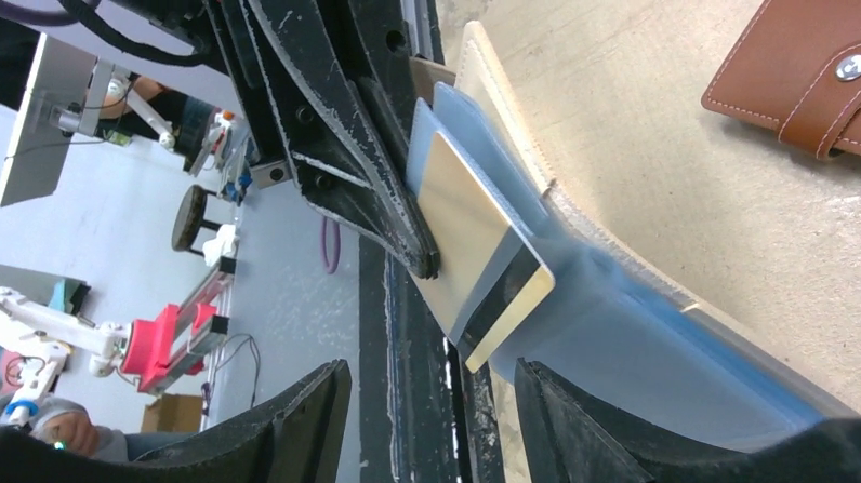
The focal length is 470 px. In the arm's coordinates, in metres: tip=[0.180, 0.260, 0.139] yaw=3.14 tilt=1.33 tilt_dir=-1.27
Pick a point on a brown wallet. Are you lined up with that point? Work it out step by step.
Brown wallet: at (798, 83)
Where the gripper would land if lowered vertically: (480, 356)
Gap right in the picture ≈ 0.096 m
Gap up in the picture ≈ 0.106 m
Picture right, in the arm's axes = (cos(yaw), sin(yaw)) = (cos(3.14), sin(3.14)) = (-1.000, 0.002)
Picture up, in the arm's axes = (-sin(yaw), cos(yaw)) = (-0.002, -1.000)
Move = gap right × picture right + gap up × picture up = 0.096 × (-1.000, 0.002) + 0.106 × (-0.002, -1.000) = (-0.096, -0.106) m
New position = tip + move = (0.180, 0.260) + (-0.096, -0.106) = (0.084, 0.154) m
Length of the move = √((-0.096)² + (-0.106)²) = 0.143 m
Lined up (within 0.02 m)? 0.143 ≥ 0.02, so no
